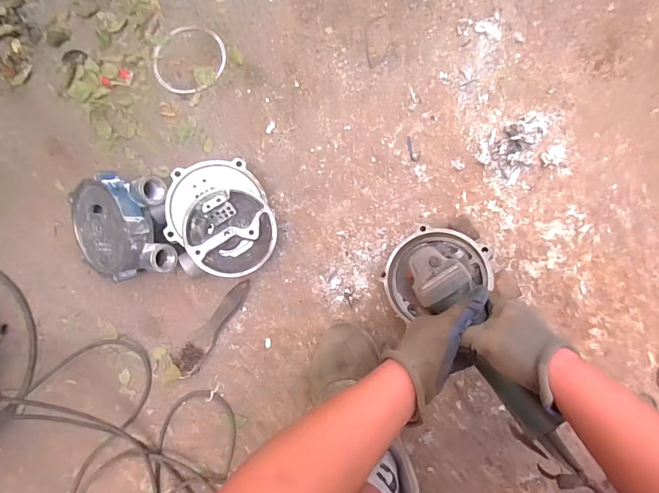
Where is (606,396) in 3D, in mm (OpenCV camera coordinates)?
(247, 134, 331)

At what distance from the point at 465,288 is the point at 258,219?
0.34m

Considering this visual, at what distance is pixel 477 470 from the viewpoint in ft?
1.97

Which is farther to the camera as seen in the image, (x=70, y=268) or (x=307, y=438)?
(x=70, y=268)

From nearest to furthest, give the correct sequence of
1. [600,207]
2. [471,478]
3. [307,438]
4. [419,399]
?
[307,438], [419,399], [471,478], [600,207]

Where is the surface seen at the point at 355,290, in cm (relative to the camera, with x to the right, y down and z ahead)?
(4.5, 7.8, 65.5)

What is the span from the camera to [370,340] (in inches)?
23.18

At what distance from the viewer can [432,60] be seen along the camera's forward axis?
0.72m

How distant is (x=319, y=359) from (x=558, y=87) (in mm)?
667

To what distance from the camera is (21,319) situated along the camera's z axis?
67.4cm

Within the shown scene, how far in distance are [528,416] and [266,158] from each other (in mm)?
573

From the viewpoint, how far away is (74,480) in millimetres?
629

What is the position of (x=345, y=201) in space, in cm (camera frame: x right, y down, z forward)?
(3.0, -8.3, 68.5)

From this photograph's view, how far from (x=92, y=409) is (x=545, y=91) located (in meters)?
1.00

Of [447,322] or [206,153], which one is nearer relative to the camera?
[447,322]

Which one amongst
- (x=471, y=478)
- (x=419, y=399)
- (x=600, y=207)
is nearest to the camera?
(x=419, y=399)

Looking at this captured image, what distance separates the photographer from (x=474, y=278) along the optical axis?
60.1cm

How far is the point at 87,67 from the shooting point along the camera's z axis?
740 millimetres

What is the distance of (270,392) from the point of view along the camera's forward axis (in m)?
0.64

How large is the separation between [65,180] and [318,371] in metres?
0.60

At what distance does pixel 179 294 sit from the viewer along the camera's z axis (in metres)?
0.67

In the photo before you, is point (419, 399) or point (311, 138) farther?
point (311, 138)

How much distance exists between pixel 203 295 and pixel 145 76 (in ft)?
1.49
